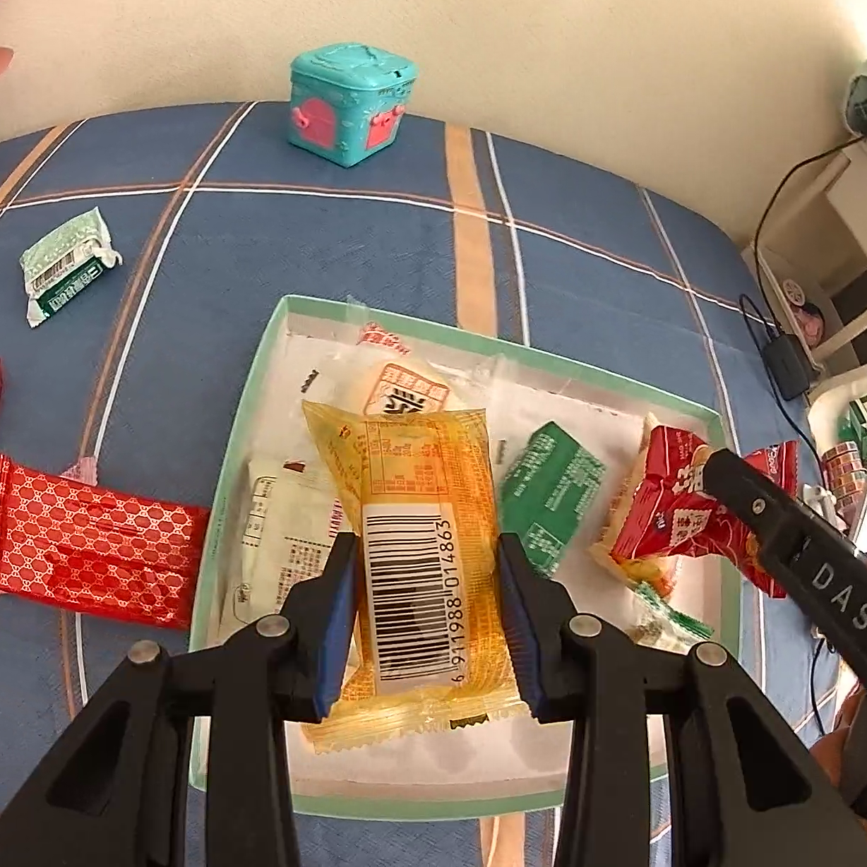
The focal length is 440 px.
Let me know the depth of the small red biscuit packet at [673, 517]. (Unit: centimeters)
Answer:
Depth: 15.5 centimeters.
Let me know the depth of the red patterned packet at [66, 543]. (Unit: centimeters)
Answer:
Depth: 12.9 centimeters.
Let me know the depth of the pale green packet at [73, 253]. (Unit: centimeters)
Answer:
Depth: 18.0 centimeters.
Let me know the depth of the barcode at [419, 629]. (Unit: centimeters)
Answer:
Depth: 10.1 centimeters.
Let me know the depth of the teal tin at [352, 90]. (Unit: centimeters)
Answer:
Depth: 22.4 centimeters.
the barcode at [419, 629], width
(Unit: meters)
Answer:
Maybe 0.024 meters.
